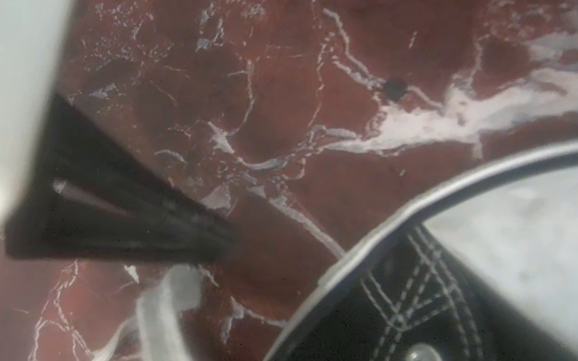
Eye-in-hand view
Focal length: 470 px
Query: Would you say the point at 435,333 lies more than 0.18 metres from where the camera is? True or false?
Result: false
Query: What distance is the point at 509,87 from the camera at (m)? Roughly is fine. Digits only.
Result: 0.18
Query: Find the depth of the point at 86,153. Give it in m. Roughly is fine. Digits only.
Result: 0.11
